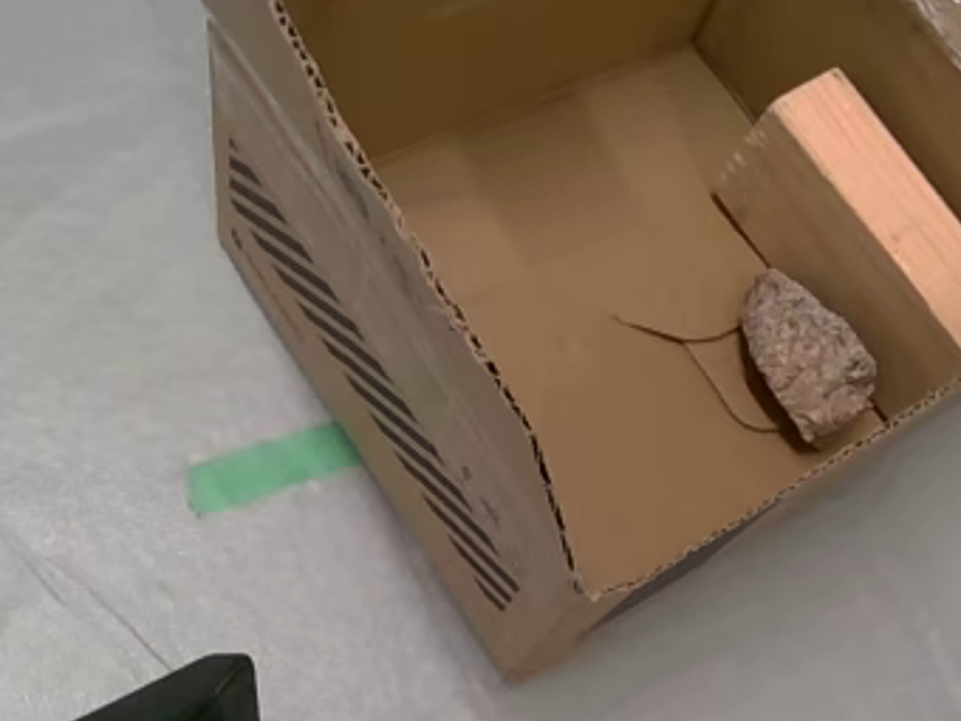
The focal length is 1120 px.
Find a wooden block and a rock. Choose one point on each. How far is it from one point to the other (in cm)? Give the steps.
Wooden block: pixel (832, 202), depth ≈ 41.8 cm
Rock: pixel (812, 357), depth ≈ 43.0 cm
Difference in the image plane ≈ 5.7 cm
Depth difference = 43.0 - 41.8 = 1.2 cm
Distance = √(difference in the image plane² + depth difference²) = √(5.7² + 1.2²) = 5.8 cm
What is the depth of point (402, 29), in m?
0.38
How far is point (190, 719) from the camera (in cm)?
9.0
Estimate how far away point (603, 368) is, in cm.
43.5
